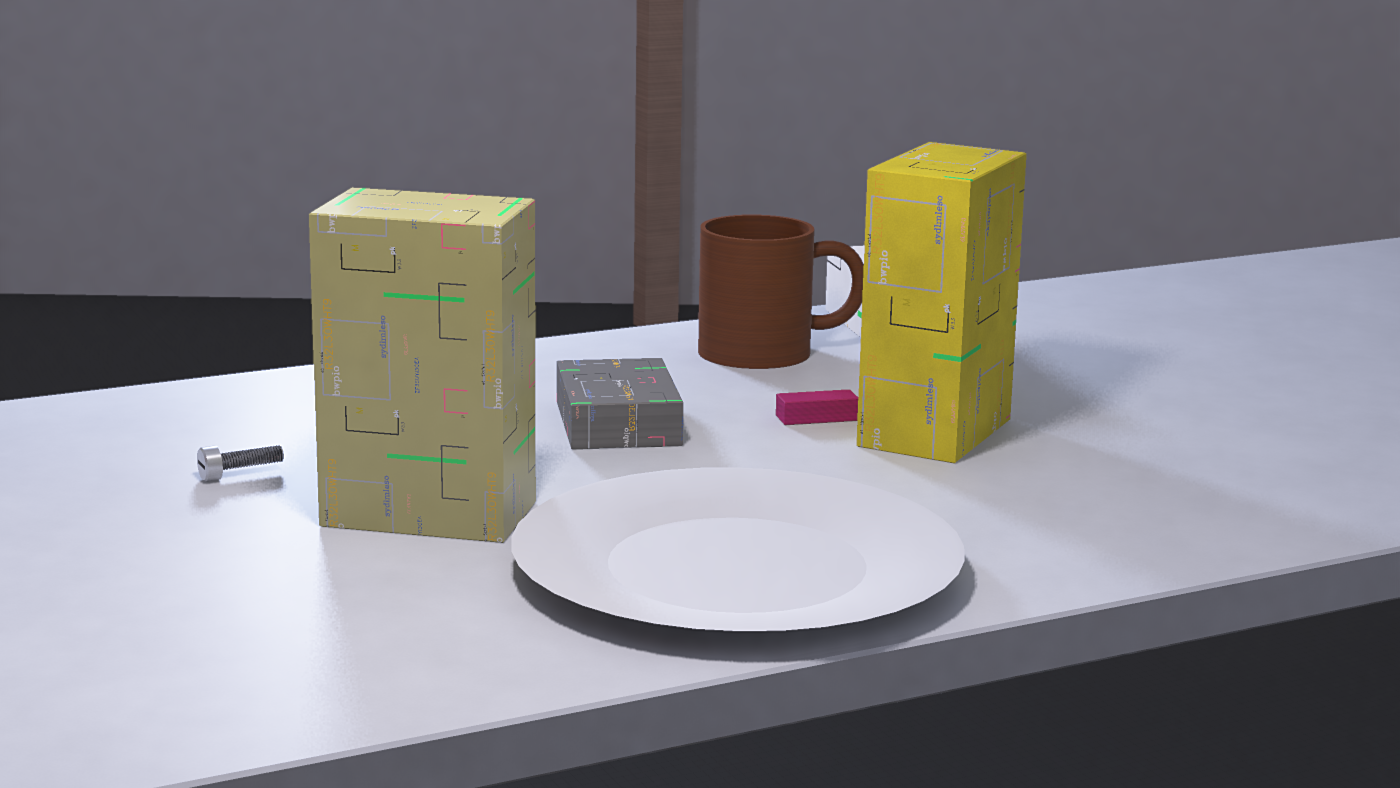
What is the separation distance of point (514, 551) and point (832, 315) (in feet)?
1.468

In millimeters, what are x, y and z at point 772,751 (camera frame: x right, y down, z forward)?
(81, 399, 2572)

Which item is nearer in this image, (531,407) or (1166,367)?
(531,407)

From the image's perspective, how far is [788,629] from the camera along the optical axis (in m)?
1.042

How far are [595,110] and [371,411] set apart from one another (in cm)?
315.5

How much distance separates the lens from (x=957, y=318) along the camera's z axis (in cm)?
128.9

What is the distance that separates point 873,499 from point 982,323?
0.158 m

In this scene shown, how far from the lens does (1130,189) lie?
4.334 m

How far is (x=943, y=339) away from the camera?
1.296 meters

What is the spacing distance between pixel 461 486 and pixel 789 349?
14.56 inches

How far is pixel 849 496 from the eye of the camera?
1220mm

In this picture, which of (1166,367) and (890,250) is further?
(1166,367)

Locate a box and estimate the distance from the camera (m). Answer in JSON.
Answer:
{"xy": [939, 299], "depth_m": 1.291}

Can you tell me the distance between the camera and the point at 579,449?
1.326m

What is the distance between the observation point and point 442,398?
1.163 meters

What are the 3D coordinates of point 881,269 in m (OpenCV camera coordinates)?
(0.103, -0.070, 1.302)

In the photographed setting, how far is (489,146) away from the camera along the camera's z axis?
430.1cm
